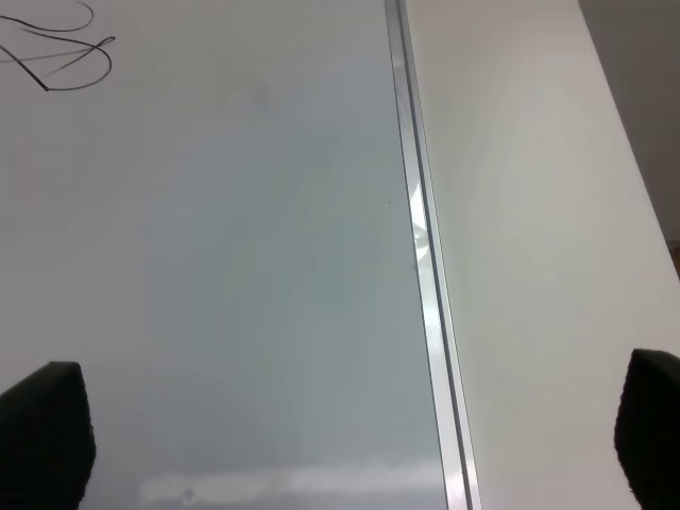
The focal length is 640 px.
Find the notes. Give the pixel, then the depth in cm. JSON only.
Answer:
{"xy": [58, 54], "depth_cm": 53.1}

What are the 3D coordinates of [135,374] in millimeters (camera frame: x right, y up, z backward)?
(-119, -68, -381)

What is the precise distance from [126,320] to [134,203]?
90mm

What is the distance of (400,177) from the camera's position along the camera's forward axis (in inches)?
18.07

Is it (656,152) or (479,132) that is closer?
(479,132)

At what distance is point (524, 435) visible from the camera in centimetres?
35.7

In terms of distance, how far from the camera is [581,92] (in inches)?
20.19

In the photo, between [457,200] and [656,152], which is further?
[656,152]

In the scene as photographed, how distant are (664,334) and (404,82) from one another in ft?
0.865

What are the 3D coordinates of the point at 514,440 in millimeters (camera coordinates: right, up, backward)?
(98, -100, -356)

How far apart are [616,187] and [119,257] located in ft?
1.135

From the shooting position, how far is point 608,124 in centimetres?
49.2

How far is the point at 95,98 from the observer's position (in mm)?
503

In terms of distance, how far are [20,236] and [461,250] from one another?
0.297 meters

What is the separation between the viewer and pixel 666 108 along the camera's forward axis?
2.694ft

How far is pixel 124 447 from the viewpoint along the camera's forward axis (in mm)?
357

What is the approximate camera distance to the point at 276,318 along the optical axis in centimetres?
39.9
